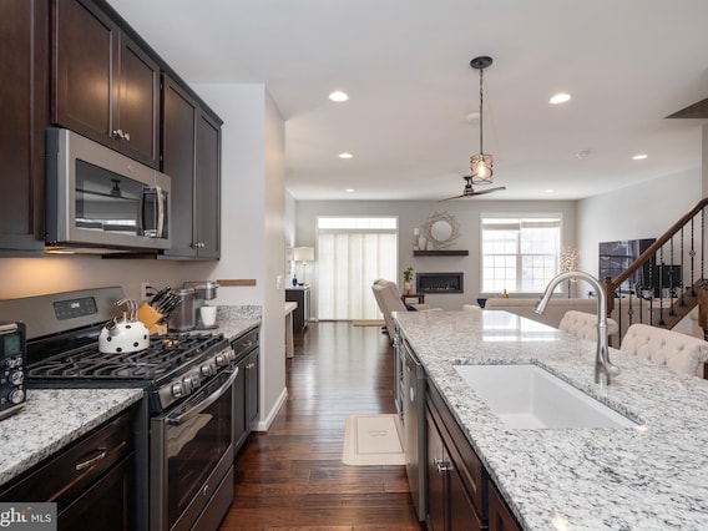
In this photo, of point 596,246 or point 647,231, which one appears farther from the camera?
point 596,246

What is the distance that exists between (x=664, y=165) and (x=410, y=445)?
228 inches

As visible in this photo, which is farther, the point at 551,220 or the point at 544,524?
the point at 551,220

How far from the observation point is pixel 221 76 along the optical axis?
114 inches

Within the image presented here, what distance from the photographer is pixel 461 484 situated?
108cm

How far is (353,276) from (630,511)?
796 cm

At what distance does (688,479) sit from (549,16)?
7.60 feet

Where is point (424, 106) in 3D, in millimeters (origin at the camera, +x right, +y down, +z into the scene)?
(624, -1397, 3386)

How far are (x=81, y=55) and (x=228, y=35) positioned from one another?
40.0 inches

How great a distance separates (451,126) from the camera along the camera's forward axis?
12.7 ft

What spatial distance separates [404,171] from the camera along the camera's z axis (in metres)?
5.84

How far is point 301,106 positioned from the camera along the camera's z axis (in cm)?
341

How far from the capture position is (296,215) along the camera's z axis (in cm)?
844

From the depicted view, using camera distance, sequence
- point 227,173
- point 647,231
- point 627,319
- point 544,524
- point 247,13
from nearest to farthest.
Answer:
point 544,524 < point 247,13 < point 227,173 < point 627,319 < point 647,231

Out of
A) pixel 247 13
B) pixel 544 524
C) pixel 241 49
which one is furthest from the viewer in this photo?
pixel 241 49

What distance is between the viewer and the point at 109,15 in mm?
1747

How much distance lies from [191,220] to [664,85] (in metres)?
3.65

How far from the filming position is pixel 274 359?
129 inches

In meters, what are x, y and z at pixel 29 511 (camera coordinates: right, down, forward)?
(-0.75, 0.57, 0.93)

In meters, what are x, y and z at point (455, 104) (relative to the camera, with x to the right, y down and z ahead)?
(0.88, -1.39, 3.31)

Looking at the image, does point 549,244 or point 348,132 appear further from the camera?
point 549,244

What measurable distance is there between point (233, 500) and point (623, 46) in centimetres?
358

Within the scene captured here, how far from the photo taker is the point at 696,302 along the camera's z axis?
3.82 meters
